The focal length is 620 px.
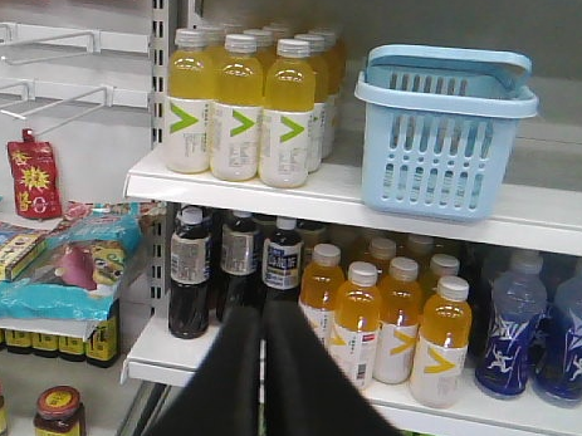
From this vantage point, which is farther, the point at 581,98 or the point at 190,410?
the point at 581,98

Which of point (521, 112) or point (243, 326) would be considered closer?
point (243, 326)

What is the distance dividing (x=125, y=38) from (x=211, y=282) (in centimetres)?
45.3

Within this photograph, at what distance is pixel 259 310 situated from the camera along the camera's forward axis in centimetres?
100.0

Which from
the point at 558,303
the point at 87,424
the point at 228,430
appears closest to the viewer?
the point at 228,430

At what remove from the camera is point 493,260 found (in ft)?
3.06

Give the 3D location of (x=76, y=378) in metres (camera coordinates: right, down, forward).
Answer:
(-0.433, 0.324, 1.249)

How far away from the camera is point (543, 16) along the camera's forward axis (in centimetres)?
99.5

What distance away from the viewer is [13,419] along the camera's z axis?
112.9 cm

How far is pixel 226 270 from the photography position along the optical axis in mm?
992

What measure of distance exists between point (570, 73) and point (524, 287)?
0.38 meters

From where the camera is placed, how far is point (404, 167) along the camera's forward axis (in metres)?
0.73

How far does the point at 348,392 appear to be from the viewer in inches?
3.42

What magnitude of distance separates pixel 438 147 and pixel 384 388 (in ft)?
1.27

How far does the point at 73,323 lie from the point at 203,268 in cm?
20.3

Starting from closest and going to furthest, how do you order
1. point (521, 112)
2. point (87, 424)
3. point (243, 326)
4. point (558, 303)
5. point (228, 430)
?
point (228, 430), point (243, 326), point (521, 112), point (558, 303), point (87, 424)

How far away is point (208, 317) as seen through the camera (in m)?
1.01

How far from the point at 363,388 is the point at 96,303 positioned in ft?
1.32

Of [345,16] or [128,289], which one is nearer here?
[345,16]

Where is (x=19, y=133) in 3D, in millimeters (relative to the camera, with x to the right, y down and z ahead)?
(-524, -162, 1172)

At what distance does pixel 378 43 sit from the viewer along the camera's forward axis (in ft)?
3.41

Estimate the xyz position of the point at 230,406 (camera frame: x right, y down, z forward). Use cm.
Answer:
(-0.8, 2.4, 8.1)

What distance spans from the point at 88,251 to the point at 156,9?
17.10 inches
